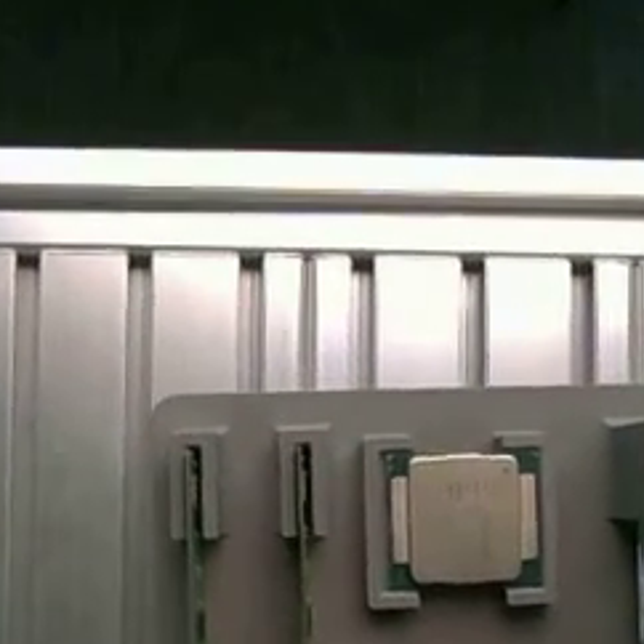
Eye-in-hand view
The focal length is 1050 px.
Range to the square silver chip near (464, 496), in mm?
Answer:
The square silver chip near (464, 496) sits about 353 millimetres away.
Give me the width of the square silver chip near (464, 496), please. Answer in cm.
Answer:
Around 3.9 centimetres, I'd say.
